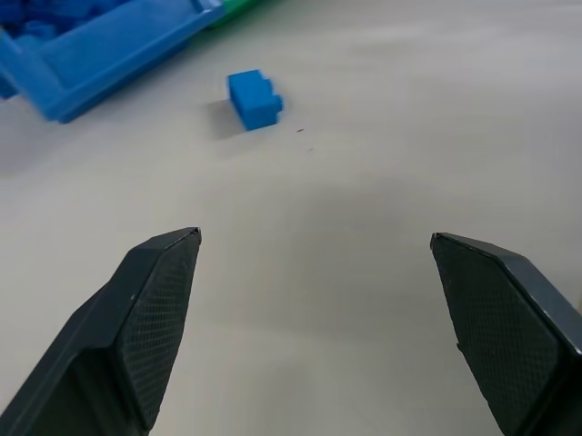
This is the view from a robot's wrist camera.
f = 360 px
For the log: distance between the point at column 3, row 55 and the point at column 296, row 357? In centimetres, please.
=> 21 cm
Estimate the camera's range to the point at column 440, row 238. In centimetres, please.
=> 10 cm
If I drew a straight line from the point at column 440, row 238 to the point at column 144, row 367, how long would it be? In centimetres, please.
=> 8 cm
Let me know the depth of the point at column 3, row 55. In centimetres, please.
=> 19 cm
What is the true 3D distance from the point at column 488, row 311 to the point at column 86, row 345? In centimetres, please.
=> 8 cm
